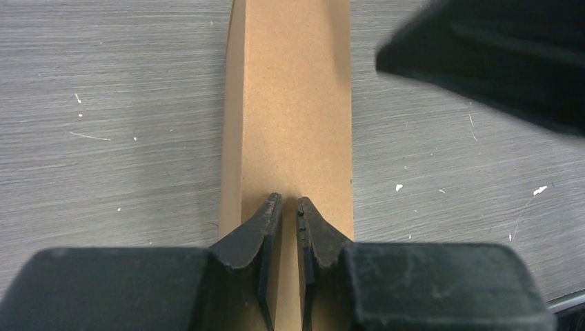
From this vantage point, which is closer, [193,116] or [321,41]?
[321,41]

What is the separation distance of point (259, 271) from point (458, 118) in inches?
16.81

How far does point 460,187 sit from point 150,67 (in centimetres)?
40.7

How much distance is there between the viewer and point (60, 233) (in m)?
0.281

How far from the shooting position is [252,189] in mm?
148

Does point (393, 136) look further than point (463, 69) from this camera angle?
Yes

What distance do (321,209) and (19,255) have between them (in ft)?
0.971

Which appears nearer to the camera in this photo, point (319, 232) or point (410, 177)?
point (319, 232)

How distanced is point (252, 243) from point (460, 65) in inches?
3.66

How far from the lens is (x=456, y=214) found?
0.390m

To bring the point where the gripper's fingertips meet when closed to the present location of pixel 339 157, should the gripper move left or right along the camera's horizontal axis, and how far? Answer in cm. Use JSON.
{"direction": "right", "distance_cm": 2.8}

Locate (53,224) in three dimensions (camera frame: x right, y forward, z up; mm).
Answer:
(-227, 280, -54)

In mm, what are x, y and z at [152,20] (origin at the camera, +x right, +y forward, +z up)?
(-152, 323, 161)

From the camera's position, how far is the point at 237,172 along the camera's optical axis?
6.17 inches

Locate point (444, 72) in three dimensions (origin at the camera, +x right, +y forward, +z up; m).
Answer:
(0.056, 0.109, 0.035)

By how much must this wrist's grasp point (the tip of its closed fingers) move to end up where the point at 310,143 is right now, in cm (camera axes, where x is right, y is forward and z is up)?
(1.2, 0.9, 3.1)

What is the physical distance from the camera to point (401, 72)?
4.71 inches

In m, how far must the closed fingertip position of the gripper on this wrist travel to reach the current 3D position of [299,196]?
0.008

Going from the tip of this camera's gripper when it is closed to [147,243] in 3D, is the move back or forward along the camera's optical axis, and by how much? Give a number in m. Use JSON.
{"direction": "forward", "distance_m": 0.149}

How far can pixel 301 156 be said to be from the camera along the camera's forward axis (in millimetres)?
156

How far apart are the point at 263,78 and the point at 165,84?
8.21 inches

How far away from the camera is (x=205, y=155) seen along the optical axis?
1.053 feet

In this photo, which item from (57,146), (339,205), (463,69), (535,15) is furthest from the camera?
(57,146)

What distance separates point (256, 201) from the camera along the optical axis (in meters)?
0.148

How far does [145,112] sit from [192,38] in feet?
0.323

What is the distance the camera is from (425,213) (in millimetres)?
379

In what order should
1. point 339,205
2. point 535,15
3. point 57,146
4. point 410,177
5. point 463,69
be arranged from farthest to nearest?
point 410,177 > point 57,146 > point 339,205 > point 463,69 > point 535,15
